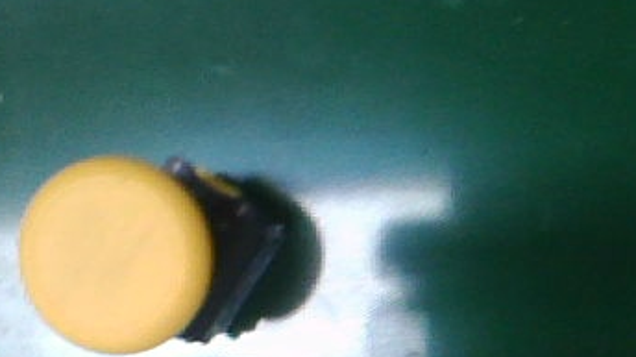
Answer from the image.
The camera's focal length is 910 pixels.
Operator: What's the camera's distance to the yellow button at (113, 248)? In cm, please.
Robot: Approximately 17.6 centimeters.
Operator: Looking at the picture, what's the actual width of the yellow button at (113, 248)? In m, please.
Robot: Approximately 0.038 meters.
